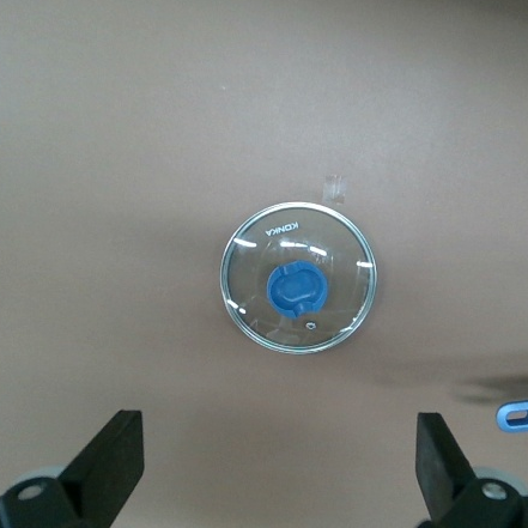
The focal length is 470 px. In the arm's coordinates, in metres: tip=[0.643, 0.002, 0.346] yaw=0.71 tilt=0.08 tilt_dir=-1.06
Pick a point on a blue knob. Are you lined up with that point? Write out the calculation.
Blue knob: at (298, 285)
Where the gripper would land: (307, 249)
Error right in the image: about -0.008 m
Error up in the image: about -0.028 m
Image right, in the arm's axes = (cos(yaw), sin(yaw)) = (cos(0.71), sin(0.71)) = (0.758, 0.652)
Image up, in the arm's axes = (-sin(yaw), cos(yaw)) = (-0.652, 0.758)
Move = error right * image right + error up * image up = -0.008 * (0.758, 0.652) + (-0.028) * (-0.652, 0.758) = (0.012, -0.026) m
New position = tip + move = (0.643, 0.002) + (0.012, -0.026) = (0.655, -0.024) m
Distance to move = sqrt(0.012^2 + (-0.026)^2) = 0.029 m
Lined up (within 0.02 m)? 0.029 >= 0.02, so no
